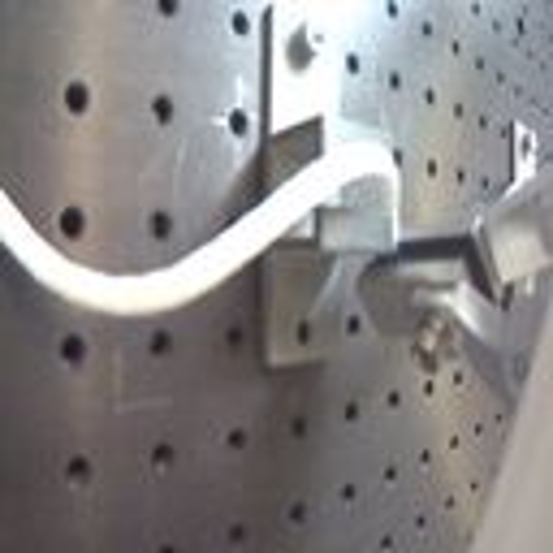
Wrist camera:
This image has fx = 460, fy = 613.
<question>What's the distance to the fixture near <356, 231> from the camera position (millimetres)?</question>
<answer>The z-distance from the camera to the fixture near <356, 231> is 121 mm.</answer>
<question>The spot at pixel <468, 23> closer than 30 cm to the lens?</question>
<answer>yes</answer>
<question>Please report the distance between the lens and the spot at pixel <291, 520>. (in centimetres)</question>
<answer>In camera coordinates, the spot at pixel <291, 520> has a depth of 14.7 cm.</answer>
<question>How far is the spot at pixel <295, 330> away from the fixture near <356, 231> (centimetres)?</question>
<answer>The distance of the spot at pixel <295, 330> from the fixture near <356, 231> is about 3.3 cm.</answer>
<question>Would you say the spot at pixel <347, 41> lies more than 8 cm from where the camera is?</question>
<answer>yes</answer>
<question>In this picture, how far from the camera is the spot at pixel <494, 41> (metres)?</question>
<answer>The spot at pixel <494, 41> appears at a camera distance of 0.224 m.</answer>
